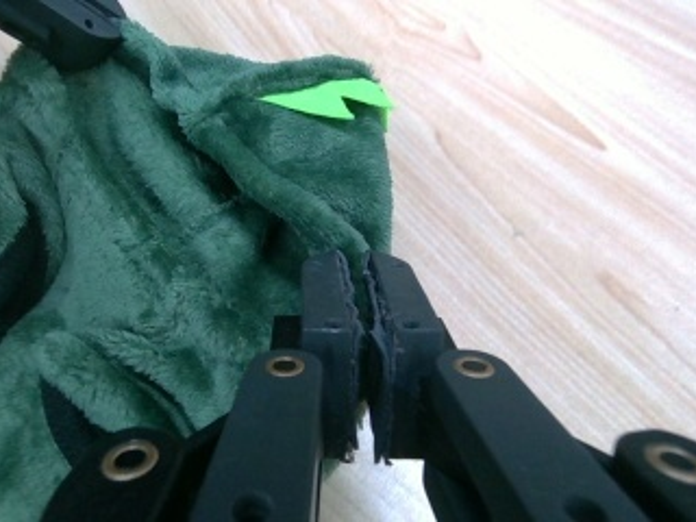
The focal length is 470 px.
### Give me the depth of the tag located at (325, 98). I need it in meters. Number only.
0.122

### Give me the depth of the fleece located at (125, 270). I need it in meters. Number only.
0.120

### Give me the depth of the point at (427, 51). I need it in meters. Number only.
0.236

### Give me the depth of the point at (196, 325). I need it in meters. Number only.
0.107

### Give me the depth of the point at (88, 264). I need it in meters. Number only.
0.127

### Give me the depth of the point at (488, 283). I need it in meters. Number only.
0.190

